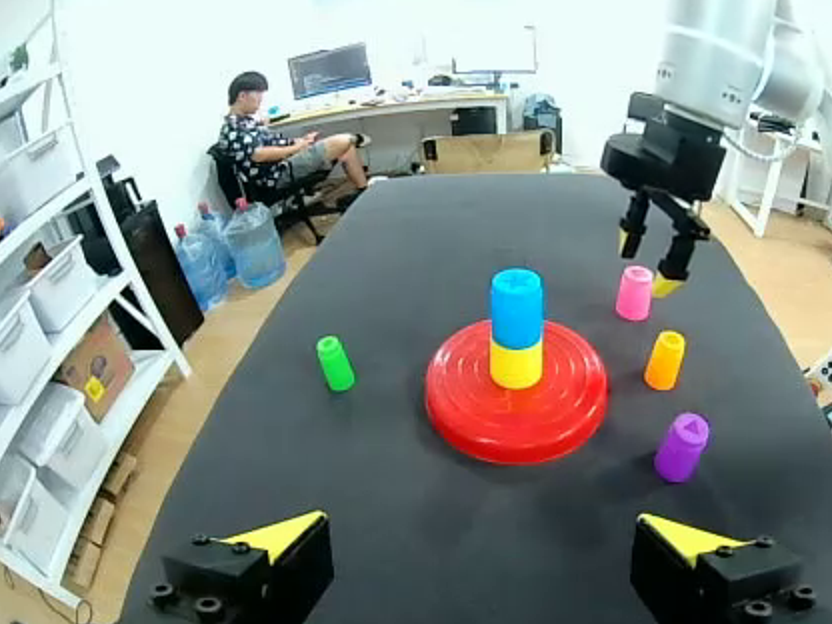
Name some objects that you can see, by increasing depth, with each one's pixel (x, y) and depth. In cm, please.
- red round plate: [481, 419]; 35.3 cm
- yellow cup: [511, 369]; 35.9 cm
- orange cup: [667, 357]; 37.0 cm
- green cup: [335, 363]; 39.4 cm
- pink cup: [635, 291]; 45.0 cm
- large plastic water bottle: [199, 261]; 160.0 cm
- large plastic water bottle: [251, 235]; 165.9 cm
- large plastic water bottle: [209, 227]; 168.2 cm
- computer monitor: [347, 67]; 173.0 cm

